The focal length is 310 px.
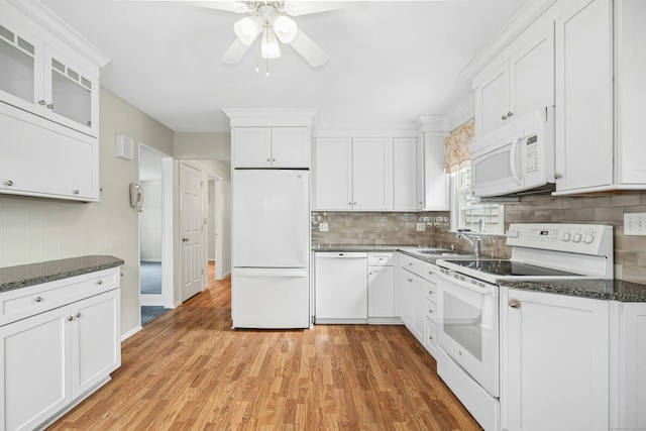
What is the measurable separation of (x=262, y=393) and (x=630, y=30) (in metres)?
2.85

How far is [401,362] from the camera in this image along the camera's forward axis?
2713mm

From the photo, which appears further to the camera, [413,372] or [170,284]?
[170,284]

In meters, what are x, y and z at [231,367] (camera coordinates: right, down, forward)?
(-0.76, 1.27, 2.62)

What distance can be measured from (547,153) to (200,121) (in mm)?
3604

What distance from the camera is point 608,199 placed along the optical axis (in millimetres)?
1735

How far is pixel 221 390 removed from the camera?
7.48 ft

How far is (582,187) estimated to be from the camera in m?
1.54

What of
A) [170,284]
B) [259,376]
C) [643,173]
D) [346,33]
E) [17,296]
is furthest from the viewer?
[170,284]

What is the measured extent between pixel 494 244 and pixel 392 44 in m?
1.90

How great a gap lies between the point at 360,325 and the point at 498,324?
217 cm

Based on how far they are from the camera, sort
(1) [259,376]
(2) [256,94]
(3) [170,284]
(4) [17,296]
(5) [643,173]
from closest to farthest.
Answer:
(5) [643,173] → (4) [17,296] → (1) [259,376] → (2) [256,94] → (3) [170,284]

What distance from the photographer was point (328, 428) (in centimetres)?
186

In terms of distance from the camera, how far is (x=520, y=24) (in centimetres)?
188

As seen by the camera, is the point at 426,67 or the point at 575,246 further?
the point at 426,67

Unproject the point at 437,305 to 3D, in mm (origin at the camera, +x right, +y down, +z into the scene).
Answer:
(886, 695, 2430)

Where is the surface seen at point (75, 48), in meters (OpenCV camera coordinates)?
(-1.71, -1.15, 2.17)

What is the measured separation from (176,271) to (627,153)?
460 cm

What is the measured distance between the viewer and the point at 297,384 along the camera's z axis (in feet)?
7.76

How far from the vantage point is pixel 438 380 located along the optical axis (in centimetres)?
241

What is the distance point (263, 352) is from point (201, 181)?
11.2ft

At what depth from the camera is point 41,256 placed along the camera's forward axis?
227 centimetres

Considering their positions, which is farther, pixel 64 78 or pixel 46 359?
pixel 64 78
